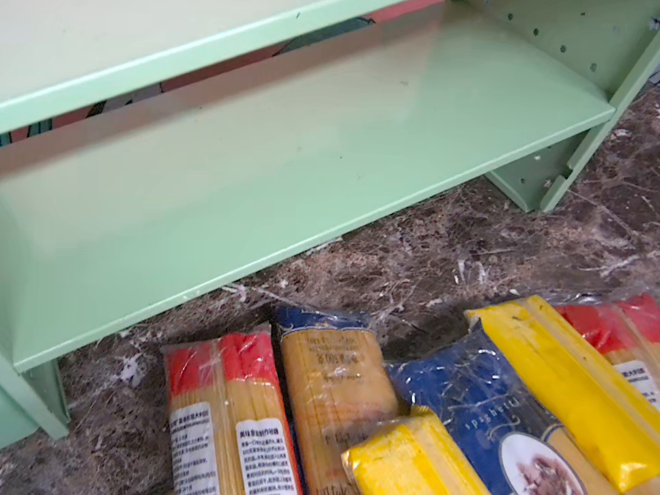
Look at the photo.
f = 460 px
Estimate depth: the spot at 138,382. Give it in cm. 36.5 cm
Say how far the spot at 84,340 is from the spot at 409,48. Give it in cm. 37.9 cm
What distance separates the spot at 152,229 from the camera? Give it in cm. 30.4 cm
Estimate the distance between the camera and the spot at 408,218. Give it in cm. 51.6 cm
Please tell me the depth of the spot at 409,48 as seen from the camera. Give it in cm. 46.7 cm
